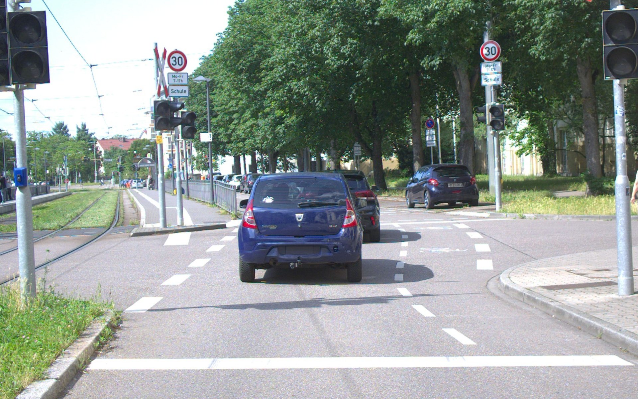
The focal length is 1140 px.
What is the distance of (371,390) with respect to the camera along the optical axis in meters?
7.86

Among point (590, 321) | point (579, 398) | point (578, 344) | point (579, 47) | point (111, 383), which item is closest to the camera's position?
point (579, 398)

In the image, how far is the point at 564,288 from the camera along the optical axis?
1351 centimetres

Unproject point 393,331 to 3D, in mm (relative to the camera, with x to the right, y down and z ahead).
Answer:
(727, 1283, 10807)

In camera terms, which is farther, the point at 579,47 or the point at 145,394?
the point at 579,47

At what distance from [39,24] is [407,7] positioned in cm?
2389

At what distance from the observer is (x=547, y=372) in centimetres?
851

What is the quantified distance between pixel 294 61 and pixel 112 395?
146ft

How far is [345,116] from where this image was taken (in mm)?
61070

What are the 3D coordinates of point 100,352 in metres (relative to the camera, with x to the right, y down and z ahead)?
(-1.75, 1.26, 9.17)

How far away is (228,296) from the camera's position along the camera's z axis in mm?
13692

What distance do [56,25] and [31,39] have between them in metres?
0.30

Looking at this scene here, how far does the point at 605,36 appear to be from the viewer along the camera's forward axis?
32290 mm

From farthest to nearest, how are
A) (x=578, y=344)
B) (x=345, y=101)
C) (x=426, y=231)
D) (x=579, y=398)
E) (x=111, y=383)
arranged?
(x=345, y=101) → (x=426, y=231) → (x=578, y=344) → (x=111, y=383) → (x=579, y=398)

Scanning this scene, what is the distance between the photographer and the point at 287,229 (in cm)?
1512

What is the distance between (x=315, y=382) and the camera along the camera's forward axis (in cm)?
815

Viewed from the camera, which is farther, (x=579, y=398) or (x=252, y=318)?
(x=252, y=318)

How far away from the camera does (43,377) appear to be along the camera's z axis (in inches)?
304

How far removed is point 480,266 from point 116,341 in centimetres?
879

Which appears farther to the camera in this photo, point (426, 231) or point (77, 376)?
point (426, 231)

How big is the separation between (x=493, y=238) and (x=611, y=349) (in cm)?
1320

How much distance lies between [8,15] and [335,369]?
5.38m

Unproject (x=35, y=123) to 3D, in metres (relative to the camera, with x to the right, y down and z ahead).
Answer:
(-2.94, -0.75, 11.93)
